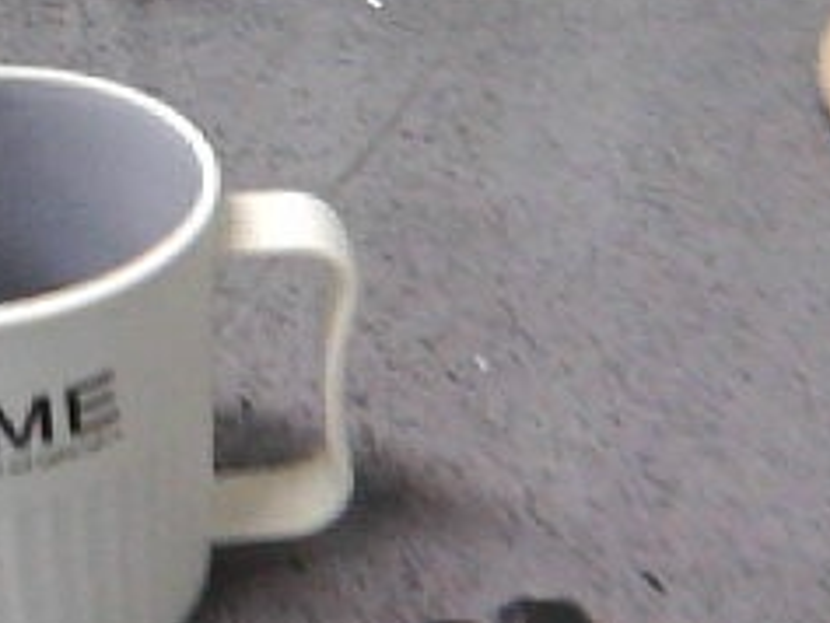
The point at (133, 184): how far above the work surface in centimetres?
8.3 cm

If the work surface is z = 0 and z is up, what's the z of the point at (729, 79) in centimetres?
0.0 cm

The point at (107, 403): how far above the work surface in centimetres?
7.3 cm

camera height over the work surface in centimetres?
25.7 cm

